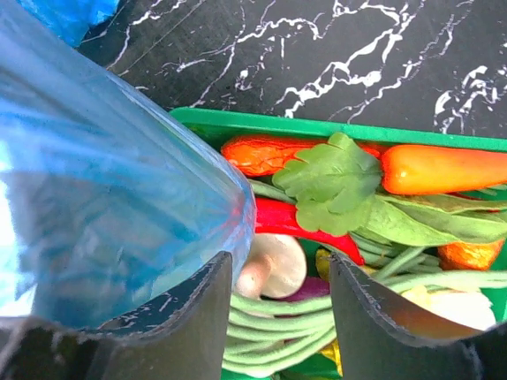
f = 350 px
Operator: So in this shot, is the blue trash bag located at column 118, row 202 right or left of the red pepper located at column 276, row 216?
Robot: left
Operator: Check this for me: is the green leaf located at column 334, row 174 wider than 26 mm? Reply YES or NO.
Robot: YES
Operator: So if the blue trash bag located at column 118, row 202 were to go to where the green leaf located at column 334, row 174 is, what's that move in the camera's left/right, up/down and forward/back? Give it in millimetres. Count right and up and forward as positive.
Robot: [87, 33, 212]
Operator: Answer farther or closer: relative to the camera, which way must the red pepper move to reach the blue trash bag located at column 118, row 202?
Robot: closer
